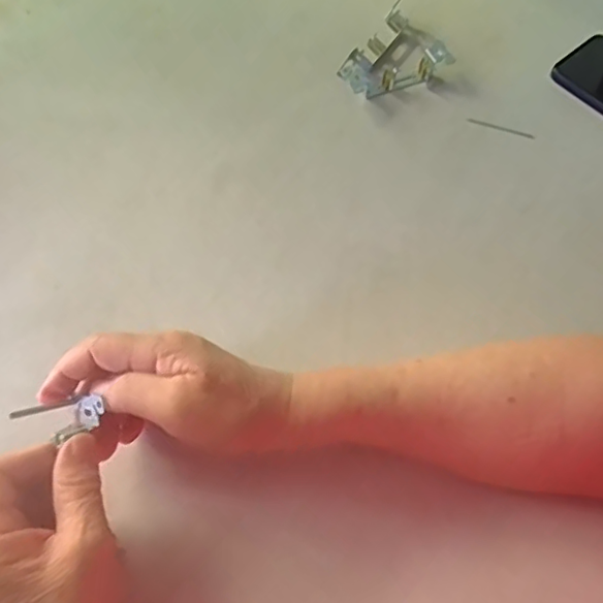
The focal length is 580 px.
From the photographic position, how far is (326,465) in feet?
1.279

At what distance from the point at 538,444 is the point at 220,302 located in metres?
0.249

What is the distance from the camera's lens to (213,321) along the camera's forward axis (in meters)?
0.455

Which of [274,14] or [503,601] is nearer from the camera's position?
[503,601]

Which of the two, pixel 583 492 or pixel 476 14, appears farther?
pixel 476 14

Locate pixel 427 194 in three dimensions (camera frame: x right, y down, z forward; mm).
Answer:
(110, -93, 506)

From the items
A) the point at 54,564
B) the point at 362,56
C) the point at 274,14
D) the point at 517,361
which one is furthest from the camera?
the point at 274,14

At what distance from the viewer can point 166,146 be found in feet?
1.703

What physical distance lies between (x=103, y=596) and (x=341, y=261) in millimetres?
282

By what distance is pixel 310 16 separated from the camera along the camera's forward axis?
0.621 m

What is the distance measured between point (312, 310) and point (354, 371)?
10.3 centimetres

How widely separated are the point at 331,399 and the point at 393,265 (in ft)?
0.526

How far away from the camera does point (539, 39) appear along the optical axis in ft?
1.996

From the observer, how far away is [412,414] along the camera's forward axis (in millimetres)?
348

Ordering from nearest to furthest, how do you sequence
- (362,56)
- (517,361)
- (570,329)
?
1. (517,361)
2. (570,329)
3. (362,56)

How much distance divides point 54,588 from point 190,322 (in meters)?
0.208

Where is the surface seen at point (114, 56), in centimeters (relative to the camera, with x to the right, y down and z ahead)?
(-18.2, -23.8, 57.1)

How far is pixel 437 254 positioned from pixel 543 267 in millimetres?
85

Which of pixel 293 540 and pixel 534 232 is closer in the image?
pixel 293 540

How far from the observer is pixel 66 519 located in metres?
0.313

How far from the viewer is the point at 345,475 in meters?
0.388

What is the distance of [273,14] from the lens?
24.63 inches

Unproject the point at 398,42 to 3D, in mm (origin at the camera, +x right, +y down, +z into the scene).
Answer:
(98, -261, 589)
